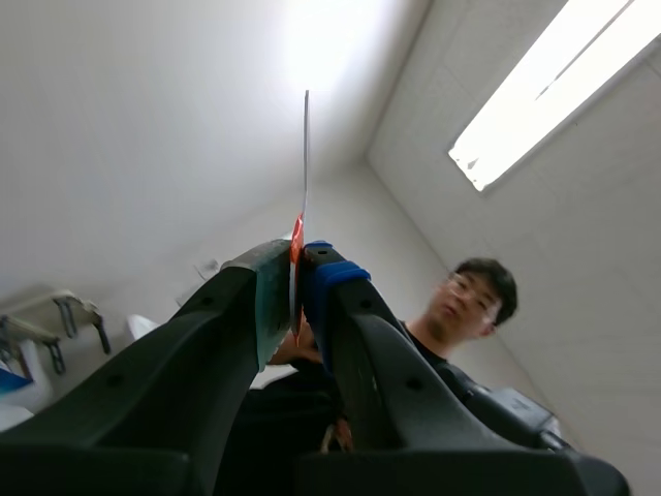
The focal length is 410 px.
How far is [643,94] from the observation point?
1.14 metres

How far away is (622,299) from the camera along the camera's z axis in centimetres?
155.8

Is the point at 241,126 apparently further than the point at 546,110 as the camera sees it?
Yes

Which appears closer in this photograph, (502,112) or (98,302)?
(502,112)

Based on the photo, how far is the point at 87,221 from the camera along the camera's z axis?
62.04 inches

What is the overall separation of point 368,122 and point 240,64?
985 millimetres

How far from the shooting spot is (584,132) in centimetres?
133.7

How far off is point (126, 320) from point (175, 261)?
1.412ft

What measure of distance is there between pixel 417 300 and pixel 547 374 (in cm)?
81.5

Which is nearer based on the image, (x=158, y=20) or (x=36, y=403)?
(x=158, y=20)

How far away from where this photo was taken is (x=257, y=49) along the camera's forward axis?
1.29 meters

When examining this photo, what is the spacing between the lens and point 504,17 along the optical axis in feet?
4.43

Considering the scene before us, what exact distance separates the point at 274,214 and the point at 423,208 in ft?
2.96

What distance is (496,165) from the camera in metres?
1.72

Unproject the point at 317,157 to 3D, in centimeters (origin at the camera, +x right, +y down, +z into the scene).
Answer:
(-10.6, -47.7, 219.2)

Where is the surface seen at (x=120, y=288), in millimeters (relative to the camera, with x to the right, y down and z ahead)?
(-1200, 239, 2219)

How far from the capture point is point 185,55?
45.74 inches
